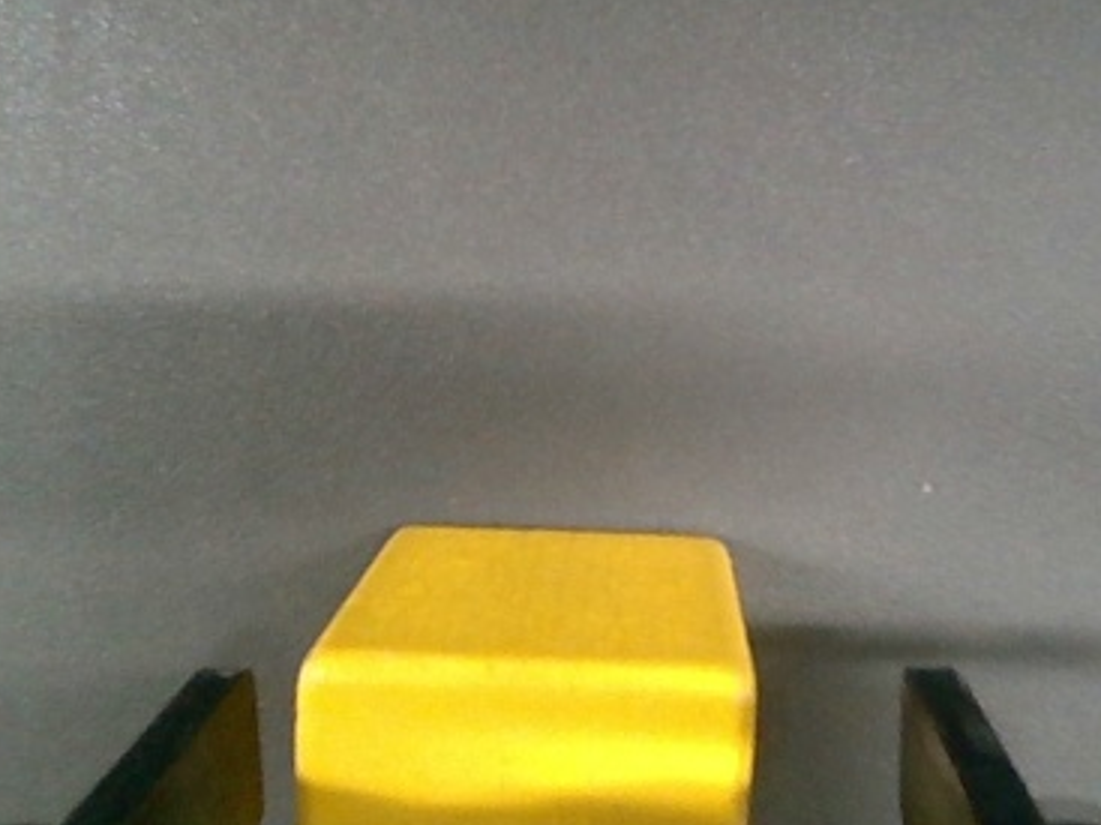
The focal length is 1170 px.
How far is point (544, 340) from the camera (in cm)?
17.0
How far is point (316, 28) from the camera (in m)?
0.166
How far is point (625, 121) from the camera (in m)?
0.167
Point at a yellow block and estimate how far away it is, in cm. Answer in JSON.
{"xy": [526, 703], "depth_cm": 12.1}
